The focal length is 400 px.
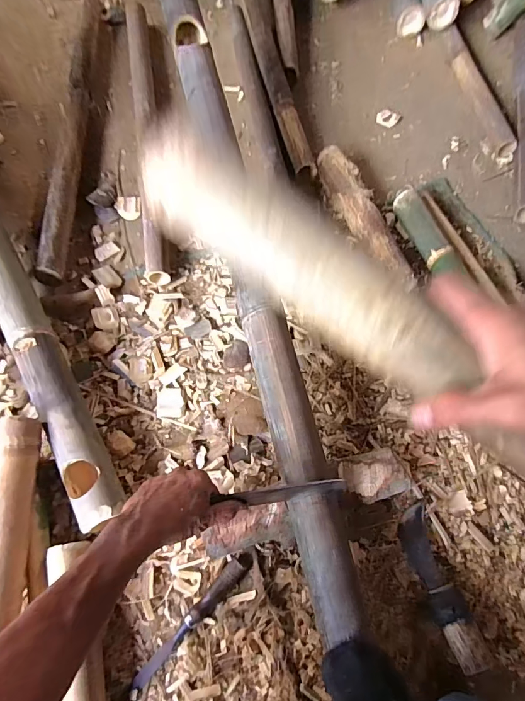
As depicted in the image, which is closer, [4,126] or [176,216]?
[176,216]

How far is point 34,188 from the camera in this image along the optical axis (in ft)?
3.06

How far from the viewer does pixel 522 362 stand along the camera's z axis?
22.5 centimetres

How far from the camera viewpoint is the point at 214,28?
3.947ft

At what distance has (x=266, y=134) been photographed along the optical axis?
0.98 meters

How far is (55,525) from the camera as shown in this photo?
598mm

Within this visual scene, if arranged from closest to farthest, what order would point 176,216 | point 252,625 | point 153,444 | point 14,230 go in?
point 176,216 → point 252,625 → point 153,444 → point 14,230

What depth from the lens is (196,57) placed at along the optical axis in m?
0.77

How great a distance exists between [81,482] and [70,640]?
1.098ft

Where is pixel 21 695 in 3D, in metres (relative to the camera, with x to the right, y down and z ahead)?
(-0.168, 0.243, 0.259)

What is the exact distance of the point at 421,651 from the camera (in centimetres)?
50.8

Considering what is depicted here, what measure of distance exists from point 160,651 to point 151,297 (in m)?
0.59

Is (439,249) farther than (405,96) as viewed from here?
No

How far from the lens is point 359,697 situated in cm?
39.7

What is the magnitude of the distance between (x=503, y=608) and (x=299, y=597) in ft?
1.02

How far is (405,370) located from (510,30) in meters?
1.35

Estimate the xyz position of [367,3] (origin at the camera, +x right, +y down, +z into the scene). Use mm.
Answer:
(300, -928, 1246)

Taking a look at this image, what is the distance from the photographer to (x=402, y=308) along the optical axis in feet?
0.85

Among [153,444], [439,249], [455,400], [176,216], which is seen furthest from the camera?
[439,249]

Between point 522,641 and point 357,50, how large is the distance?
1.36 meters

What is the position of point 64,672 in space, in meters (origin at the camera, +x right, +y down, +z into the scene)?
(-0.155, 0.255, 0.290)

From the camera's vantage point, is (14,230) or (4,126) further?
(4,126)

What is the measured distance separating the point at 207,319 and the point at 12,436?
36.5 cm
